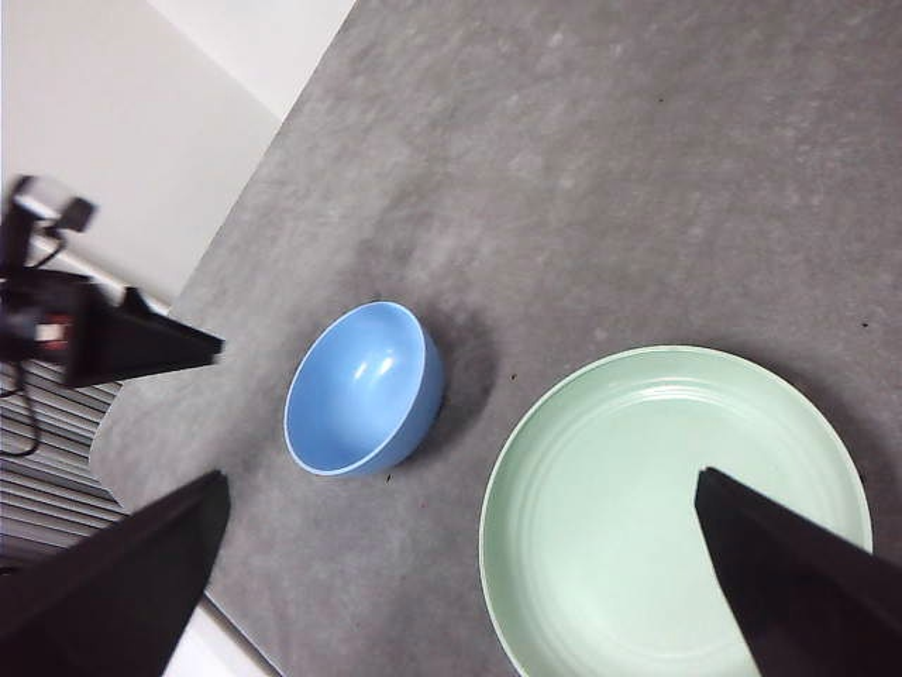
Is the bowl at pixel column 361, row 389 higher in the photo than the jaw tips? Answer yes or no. yes
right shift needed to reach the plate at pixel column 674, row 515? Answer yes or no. yes
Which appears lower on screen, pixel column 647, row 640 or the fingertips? pixel column 647, row 640
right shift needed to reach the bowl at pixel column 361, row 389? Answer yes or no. no
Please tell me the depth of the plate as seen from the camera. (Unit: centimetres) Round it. 34 centimetres
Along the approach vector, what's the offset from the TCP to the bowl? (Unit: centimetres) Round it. 36 centimetres
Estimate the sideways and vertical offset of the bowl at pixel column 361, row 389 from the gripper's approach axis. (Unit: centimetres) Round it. left 8 centimetres, down 15 centimetres
